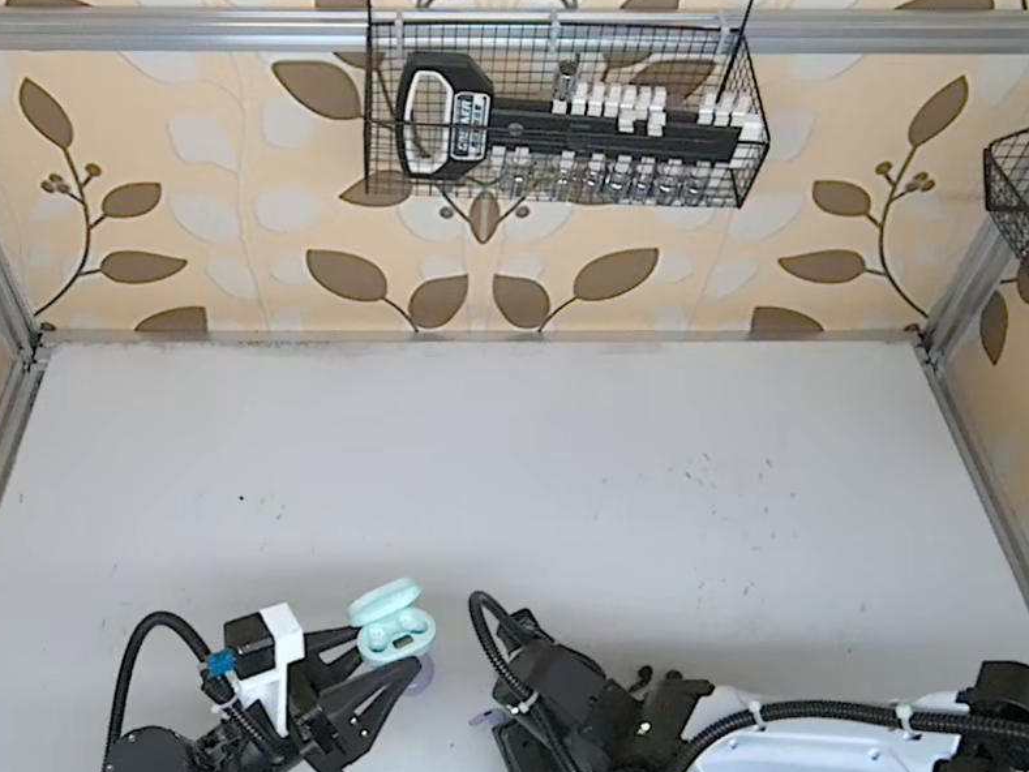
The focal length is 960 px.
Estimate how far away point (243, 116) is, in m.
1.019
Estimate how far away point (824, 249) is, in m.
1.159
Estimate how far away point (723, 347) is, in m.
1.219
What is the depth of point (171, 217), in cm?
112.2
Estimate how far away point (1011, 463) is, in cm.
114.0
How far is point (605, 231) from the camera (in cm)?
114.1
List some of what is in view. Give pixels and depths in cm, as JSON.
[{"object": "black tool in basket", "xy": [451, 119], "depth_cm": 84.8}]
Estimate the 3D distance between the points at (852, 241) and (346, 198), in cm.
60.1
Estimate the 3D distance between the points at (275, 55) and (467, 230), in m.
0.298
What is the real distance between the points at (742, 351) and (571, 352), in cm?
22.0
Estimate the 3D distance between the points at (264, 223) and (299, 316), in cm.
14.4
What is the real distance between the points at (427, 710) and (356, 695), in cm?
26.1
